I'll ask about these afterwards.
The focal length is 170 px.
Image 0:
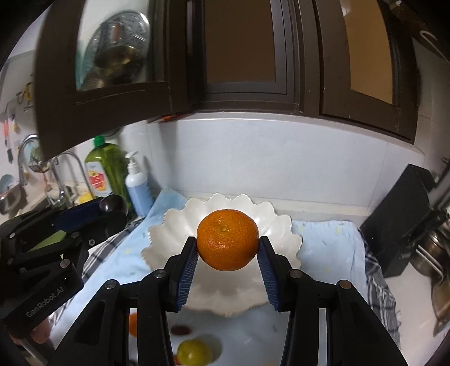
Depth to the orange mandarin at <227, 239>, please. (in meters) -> approx. 0.103 meters
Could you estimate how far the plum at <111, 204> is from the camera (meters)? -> approx. 0.119 meters
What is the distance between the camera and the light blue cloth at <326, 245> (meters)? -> approx. 0.325 meters
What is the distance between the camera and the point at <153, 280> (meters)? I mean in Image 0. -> approx. 0.071 meters
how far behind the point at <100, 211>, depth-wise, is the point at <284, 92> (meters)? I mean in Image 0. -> approx. 0.277 meters
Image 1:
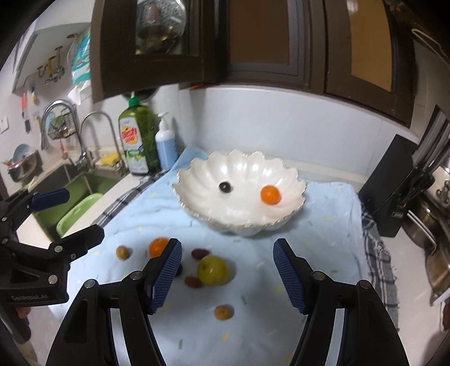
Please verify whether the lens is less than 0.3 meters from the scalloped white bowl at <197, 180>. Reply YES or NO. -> NO
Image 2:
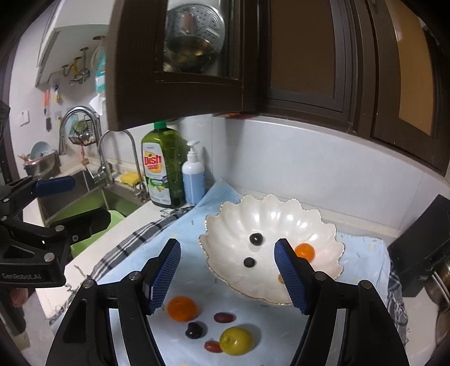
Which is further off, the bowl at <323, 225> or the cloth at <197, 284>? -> the bowl
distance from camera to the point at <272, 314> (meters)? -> approx. 0.231 meters
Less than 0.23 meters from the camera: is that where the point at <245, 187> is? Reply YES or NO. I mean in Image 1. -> NO
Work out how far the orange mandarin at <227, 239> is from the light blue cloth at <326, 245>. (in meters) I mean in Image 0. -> approx. 0.322 meters
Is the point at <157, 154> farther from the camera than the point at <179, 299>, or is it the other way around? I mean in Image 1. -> the point at <157, 154>
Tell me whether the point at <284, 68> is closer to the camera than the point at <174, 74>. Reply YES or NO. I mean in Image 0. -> NO
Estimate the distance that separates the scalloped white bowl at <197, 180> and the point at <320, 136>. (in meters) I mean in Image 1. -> approx. 0.347 meters
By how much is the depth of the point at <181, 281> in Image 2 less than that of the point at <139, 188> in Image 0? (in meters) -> 0.112 meters
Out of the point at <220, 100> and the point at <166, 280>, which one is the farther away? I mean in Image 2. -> the point at <220, 100>
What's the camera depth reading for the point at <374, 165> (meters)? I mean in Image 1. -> approx. 0.379 meters
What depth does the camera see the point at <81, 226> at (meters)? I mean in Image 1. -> approx. 0.321 meters
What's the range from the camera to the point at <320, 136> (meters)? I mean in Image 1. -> approx. 0.397 meters
